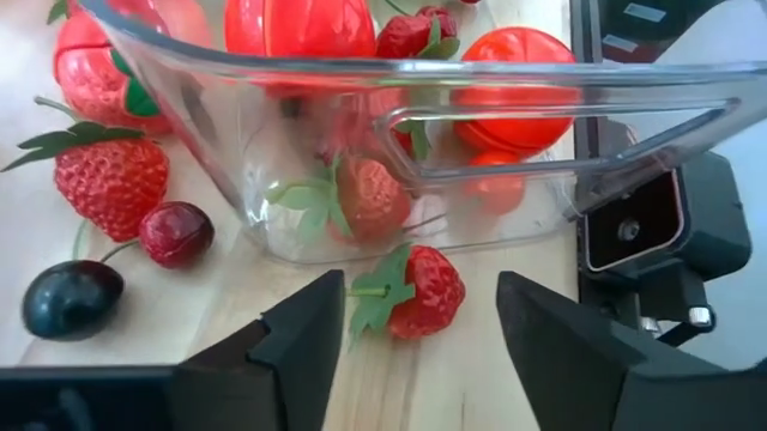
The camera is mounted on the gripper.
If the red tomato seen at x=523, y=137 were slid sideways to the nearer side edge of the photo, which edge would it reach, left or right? right
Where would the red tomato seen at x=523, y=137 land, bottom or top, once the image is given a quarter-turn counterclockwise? top
